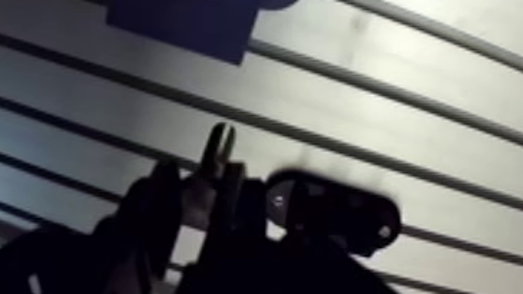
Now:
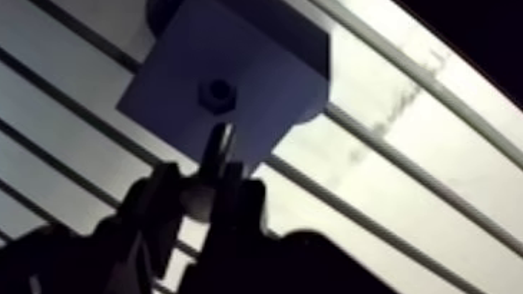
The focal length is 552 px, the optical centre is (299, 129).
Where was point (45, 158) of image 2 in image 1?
[73, 129]
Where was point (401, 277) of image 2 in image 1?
[450, 144]
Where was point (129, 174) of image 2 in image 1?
[152, 113]
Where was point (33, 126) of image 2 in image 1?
[54, 100]
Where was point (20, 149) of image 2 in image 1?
[49, 128]
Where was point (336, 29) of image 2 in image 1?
out of view
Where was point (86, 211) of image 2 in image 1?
[125, 170]
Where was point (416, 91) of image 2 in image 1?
out of view
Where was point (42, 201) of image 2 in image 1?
[82, 174]
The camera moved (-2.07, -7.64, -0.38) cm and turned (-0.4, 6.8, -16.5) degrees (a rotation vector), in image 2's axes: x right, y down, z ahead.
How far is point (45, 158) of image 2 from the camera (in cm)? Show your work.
In image 1: (73, 129)
Lens distortion: too large to triangulate
Depth by eye ≈ 36.0 cm
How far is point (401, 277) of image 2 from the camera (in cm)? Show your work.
In image 1: (450, 144)
Lens distortion: too large to triangulate
Depth by eye ≈ 38.5 cm
